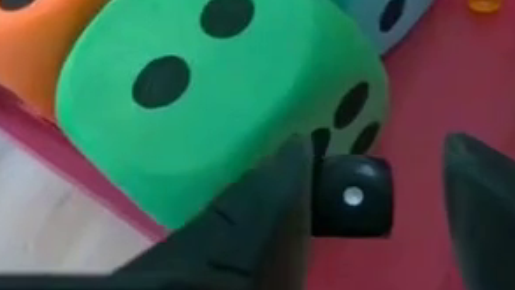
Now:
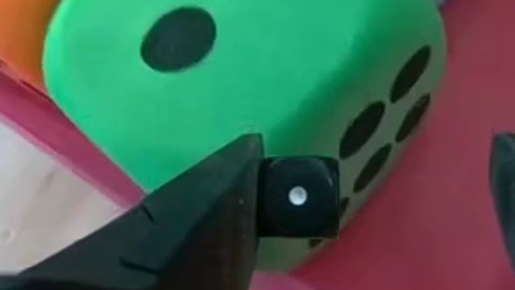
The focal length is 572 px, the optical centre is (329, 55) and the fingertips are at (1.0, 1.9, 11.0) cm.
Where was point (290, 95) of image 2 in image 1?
[249, 125]
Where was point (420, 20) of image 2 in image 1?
[358, 60]
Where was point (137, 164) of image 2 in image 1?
[131, 183]
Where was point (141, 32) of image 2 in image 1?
[132, 77]
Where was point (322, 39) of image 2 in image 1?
[273, 79]
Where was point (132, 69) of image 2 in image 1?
[124, 106]
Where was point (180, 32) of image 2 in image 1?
[162, 76]
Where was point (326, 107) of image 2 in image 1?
[276, 134]
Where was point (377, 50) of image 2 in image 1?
[317, 87]
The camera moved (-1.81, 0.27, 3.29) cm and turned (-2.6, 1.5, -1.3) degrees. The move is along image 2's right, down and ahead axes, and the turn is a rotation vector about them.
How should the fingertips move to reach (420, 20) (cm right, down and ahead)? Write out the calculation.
In image 1: (358, 60)
Lens distortion: small
Without the rotation = (358, 60) rotated by (2.6, -1.5, 1.3) degrees = (343, 35)
Disparity in x = 343 - 420 = -77 px
Pixels from centre = 343 - 329 = 14 px
Depth = (focal length × move right - pixels from centre × move ahead) / disparity = (572 × (-1.81) - 14 × 3.29) / (-77) = (-1035.32 - 46.06) / (-77) = -1081.38 / (-77) = 14.0 cm
Right of the camera = (x - centre x) × depth / focal length = (420 - 329) × 14.0 / 572 = 2.2 cm
Down from the camera = (y - centre y) × depth / focal length = (20 - 55) × 14.0 / 572 = -0.9 cm
Offset = (right, down, depth) - fingertips = (2.2, -0.9, 14.0) - (1.0, 1.9, 11.0) = (1.2, -2.8, 3.0) cm
Would the fingertips close on that exact spot? no
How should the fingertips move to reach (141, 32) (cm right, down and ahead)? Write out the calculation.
In image 1: (132, 77)
Lens distortion: small
Without the rotation = (132, 77) rotated by (2.6, -1.5, 1.3) degrees = (115, 46)
Disparity in x = 115 - 141 = -26 px
Pixels from centre = 115 - 329 = -214 px
Depth = (focal length × move right - pixels from centre × move ahead) / disparity = (572 × (-1.81) - (-214) × 3.29) / (-26) = (-1035.32 - (-704.06)) / (-26) = -331.26 / (-26) = 12.7 cm
Right of the camera = (x - centre x) × depth / focal length = (141 - 329) × 12.7 / 572 = -4.2 cm
Down from the camera = (y - centre y) × depth / focal length = (32 - 55) × 12.7 / 572 = -0.5 cm
Offset = (right, down, depth) - fingertips = (-4.2, -0.5, 12.7) - (1.0, 1.9, 11.0) = (-5.2, -2.4, 1.7) cm
Would the fingertips close on that exact spot? no
